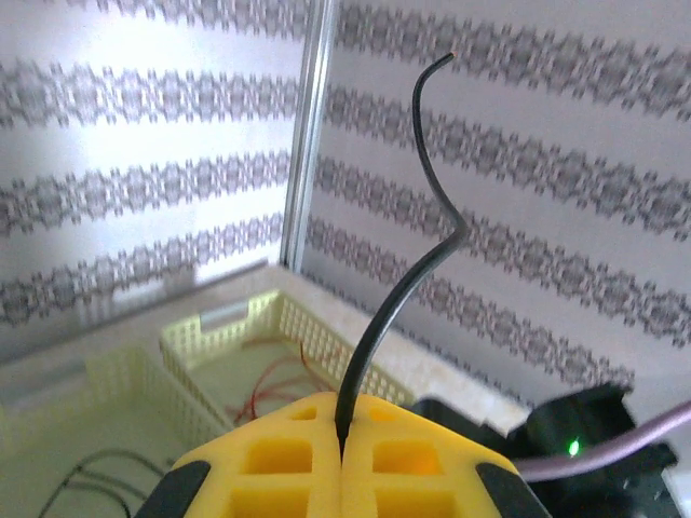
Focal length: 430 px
From the viewpoint of this photo, the surface at column 78, row 31 is 49.6 cm away.
Measured from the camera, the surface at column 143, row 158 is 62.2 cm away.
The Euclidean distance from the surface at column 551, row 203 to the surface at column 40, row 496 measures 71.3 cm.
From the lens, the surface at column 40, row 496 is about 42.1 cm away.
Measured from the camera, the surface at column 551, row 203 is 61.3 cm away.
